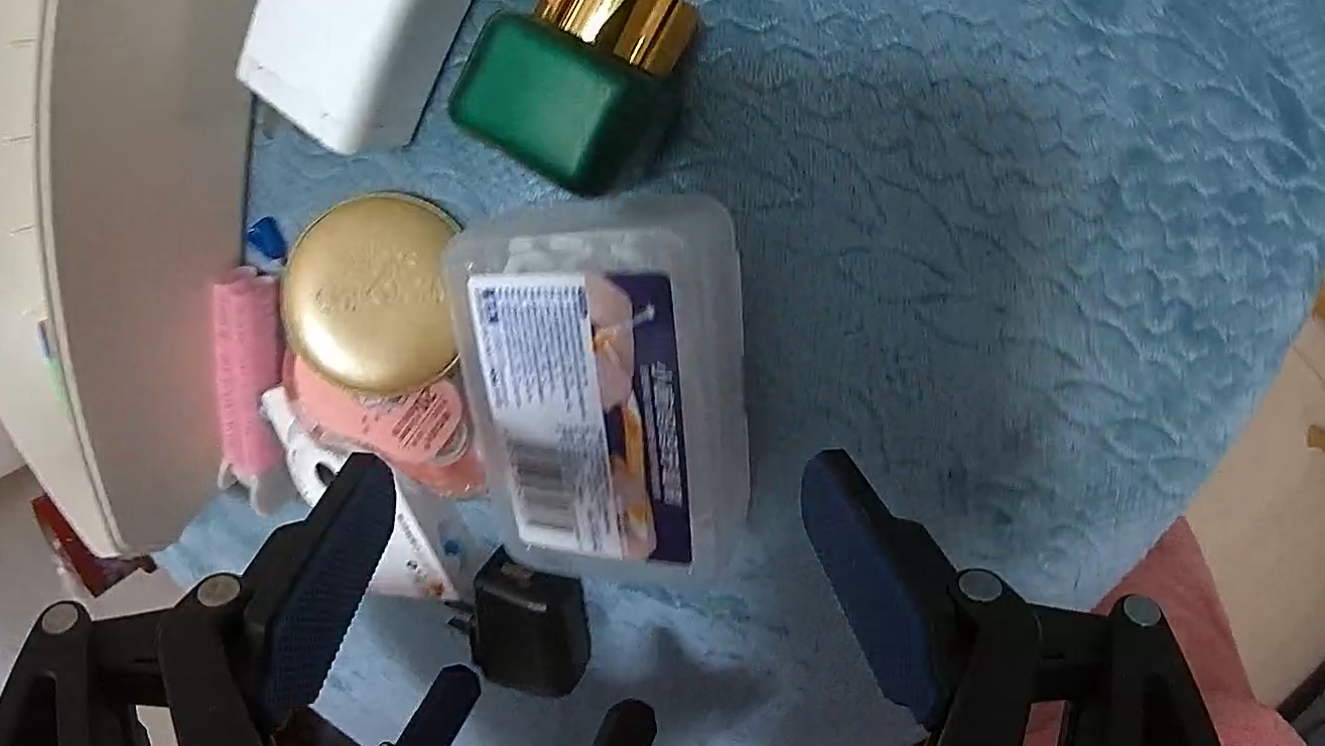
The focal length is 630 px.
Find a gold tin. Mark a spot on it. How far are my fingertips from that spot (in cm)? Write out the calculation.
Where the fingertips would meet: pixel (604, 464), depth ≈ 12.9 cm
Gold tin: pixel (363, 283), depth ≈ 15.5 cm
Forward = object depth - fingertip depth = 15.5 - 12.9 = 2.6 cm
Right of the fingertips ≈ -6.3 cm
Down from the fingertips ≈ -3.9 cm
Total distance = sqrt(forward^2 + right^2 + down^2) = sqrt(2.6^2 + (-6.3)^2 + (-3.9)^2) = 7.9 cm
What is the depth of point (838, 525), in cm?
9.4
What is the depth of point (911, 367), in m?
0.135
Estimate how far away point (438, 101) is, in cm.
16.5
